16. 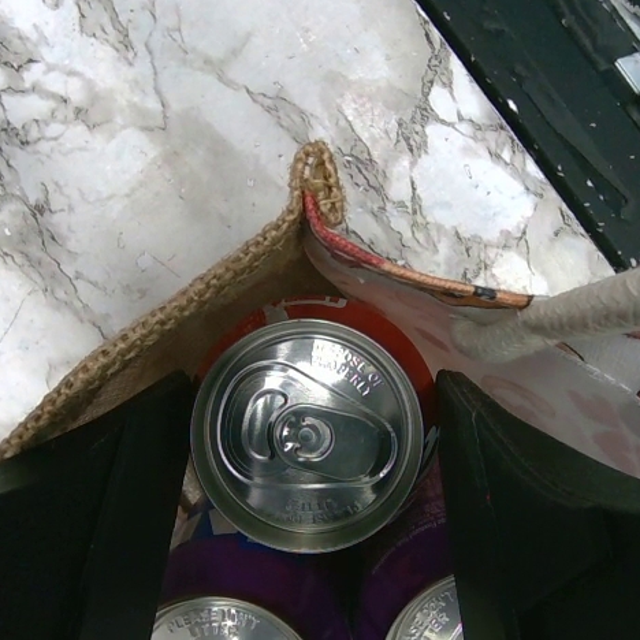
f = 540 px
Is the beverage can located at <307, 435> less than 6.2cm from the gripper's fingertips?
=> Yes.
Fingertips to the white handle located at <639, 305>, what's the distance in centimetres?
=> Roughly 9.5cm.
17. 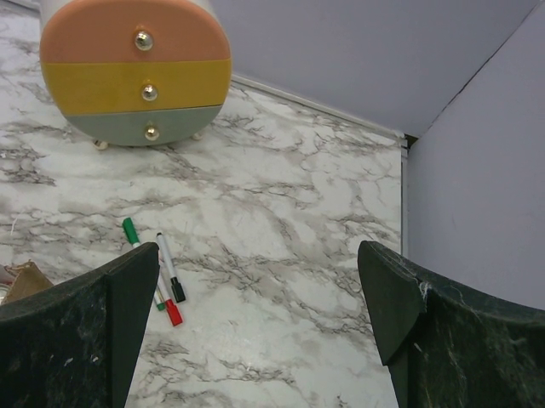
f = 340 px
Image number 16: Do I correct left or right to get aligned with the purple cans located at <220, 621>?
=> Left.
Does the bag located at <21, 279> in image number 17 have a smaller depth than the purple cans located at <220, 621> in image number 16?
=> No.
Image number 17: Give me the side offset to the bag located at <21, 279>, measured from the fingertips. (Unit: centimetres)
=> 21.0cm to the left.
